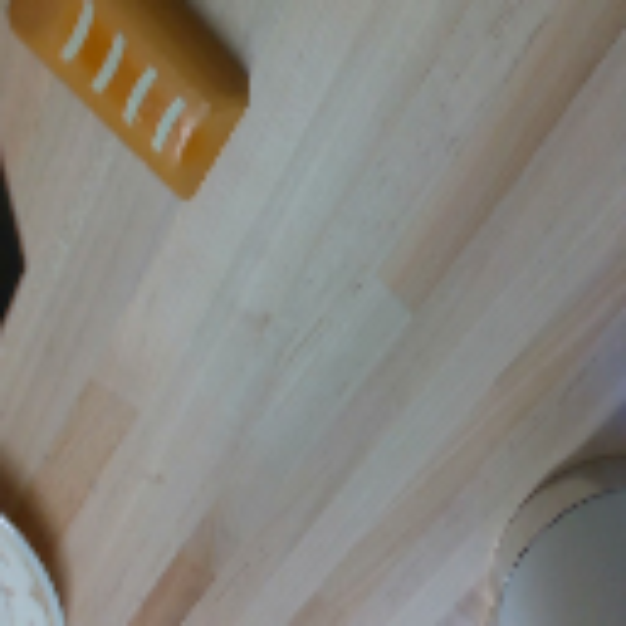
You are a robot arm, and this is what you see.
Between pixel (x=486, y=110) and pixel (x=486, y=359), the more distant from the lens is pixel (x=486, y=359).
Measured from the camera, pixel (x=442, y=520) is 425 millimetres away.
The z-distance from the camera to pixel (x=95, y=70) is 251 millimetres.
